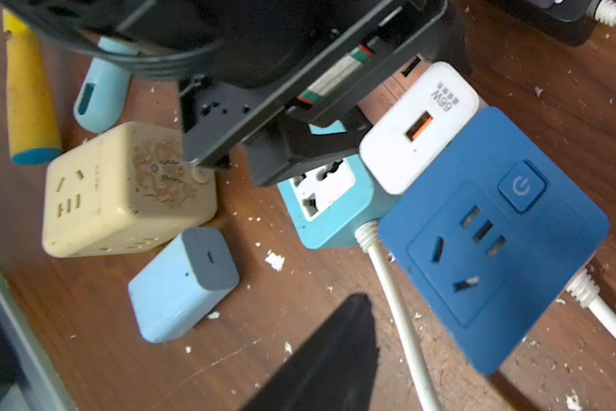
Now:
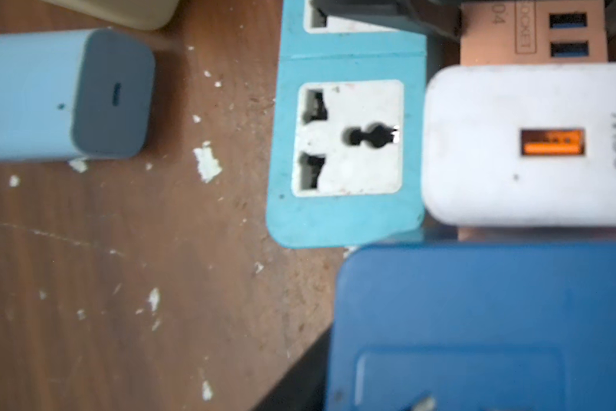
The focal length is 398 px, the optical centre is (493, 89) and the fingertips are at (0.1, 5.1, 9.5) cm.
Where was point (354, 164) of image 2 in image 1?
[328, 186]
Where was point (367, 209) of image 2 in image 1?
[345, 200]
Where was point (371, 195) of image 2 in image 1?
[343, 194]
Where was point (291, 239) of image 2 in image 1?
[320, 241]
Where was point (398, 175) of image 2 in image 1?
[349, 172]
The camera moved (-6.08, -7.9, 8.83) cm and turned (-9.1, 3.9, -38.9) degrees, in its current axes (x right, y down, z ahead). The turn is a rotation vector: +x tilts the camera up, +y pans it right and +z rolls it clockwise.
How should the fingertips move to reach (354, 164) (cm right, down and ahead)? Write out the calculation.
Same point in image 1: (328, 186)
Lens distortion: small
With the camera's turn undone = (328, 186) rotated by (9.1, -3.9, 38.9) degrees = (293, -9)
Parallax in y = -9 - 164 = -173 px
Pixels from centre = -9 - 89 = -98 px
Depth = (focal length · move down - pixels from centre · move ahead) / parallax = (398 · (-7.9) - (-98) · 8.83) / (-173) = (-3144.2 - (-865.34)) / (-173) = -2278.86 / (-173) = 13.2 cm
Right of the camera ≈ -4.6 cm
Down from the camera ≈ 2.3 cm
Offset = (right, down, depth) - fingertips = (-4.6, 2.3, 13.2) - (0.1, 5.1, 9.5) = (-4.7, -2.8, 3.7) cm
If I closed now, would that point be between the fingertips? no
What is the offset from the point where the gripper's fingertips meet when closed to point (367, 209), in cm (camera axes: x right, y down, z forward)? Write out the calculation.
Same point in image 1: (345, 200)
Lens distortion: small
With the camera's turn undone = (345, 200) rotated by (9.1, -3.9, 38.9) degrees = (299, 14)
Parallax in y = 14 - 209 = -195 px
Pixels from centre = 14 - 89 = -75 px
Depth = (focal length · move down - pixels from centre · move ahead) / parallax = (398 · (-7.9) - (-75) · 8.83) / (-195) = (-3144.2 - (-662.25)) / (-195) = -2481.95 / (-195) = 12.7 cm
Right of the camera ≈ -4.0 cm
Down from the camera ≈ 3.6 cm
Offset = (right, down, depth) - fingertips = (-4.0, 3.6, 12.7) - (0.1, 5.1, 9.5) = (-4.1, -1.5, 3.2) cm
If I closed now, would that point be between the fingertips? no
